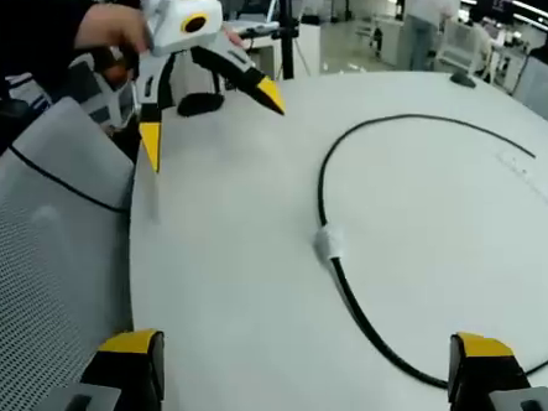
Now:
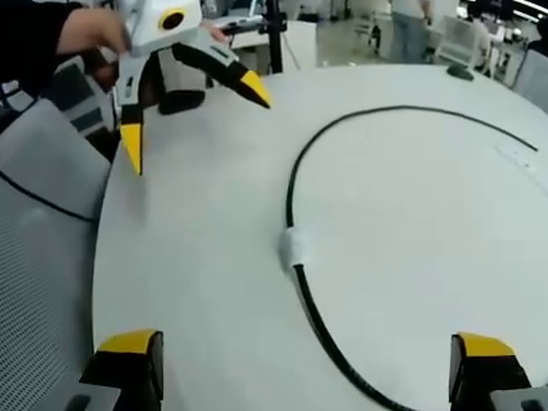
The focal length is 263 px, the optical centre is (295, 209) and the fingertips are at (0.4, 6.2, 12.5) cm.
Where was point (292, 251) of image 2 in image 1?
[329, 246]
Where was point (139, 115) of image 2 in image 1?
[158, 115]
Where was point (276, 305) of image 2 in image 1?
[316, 294]
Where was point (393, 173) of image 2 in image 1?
[409, 178]
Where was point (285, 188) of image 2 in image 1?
[314, 189]
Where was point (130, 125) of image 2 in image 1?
[149, 124]
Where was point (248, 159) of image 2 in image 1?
[268, 162]
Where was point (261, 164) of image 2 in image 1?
[284, 167]
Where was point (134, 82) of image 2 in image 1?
[153, 82]
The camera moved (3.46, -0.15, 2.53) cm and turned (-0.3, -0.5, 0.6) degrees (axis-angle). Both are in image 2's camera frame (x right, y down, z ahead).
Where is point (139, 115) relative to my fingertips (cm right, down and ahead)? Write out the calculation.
In image 1: (158, 115)
Lens distortion: too large to triangulate
Depth ~ 20.6 cm
Right of the camera ~ -14.8 cm
Down from the camera ~ -8.9 cm
From the fingertips = (right, down, depth) - fingertips = (-14.8, -8.9, 20.6) - (0.4, 6.2, 12.5) = (-15.2, -15.1, 8.1) cm
Would the fingertips close on that exact spot? no
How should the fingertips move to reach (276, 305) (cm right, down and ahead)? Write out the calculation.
In image 1: (316, 294)
Lens distortion: small
Corrected for the turn = (316, 294) rotated by (0.3, 0.5, -0.6) degrees = (319, 292)
Parallax in x = 319 - 276 = 43 px
Pixels from centre = 319 - 295 = 24 px
Depth = (focal length * move right - pixels from centre * move ahead) / parallax = (263 * 3.46 - 24 * 2.53) / 43 = (909.98 - 60.72) / 43 = 849.26 / 43 = 19.8 cm
Right of the camera ~ -1.5 cm
Down from the camera ~ 7.5 cm
From the fingertips = (right, down, depth) - fingertips = (-1.5, 7.5, 19.8) - (0.4, 6.2, 12.5) = (-1.9, 1.3, 7.3) cm
Would the fingertips close on that exact spot? no
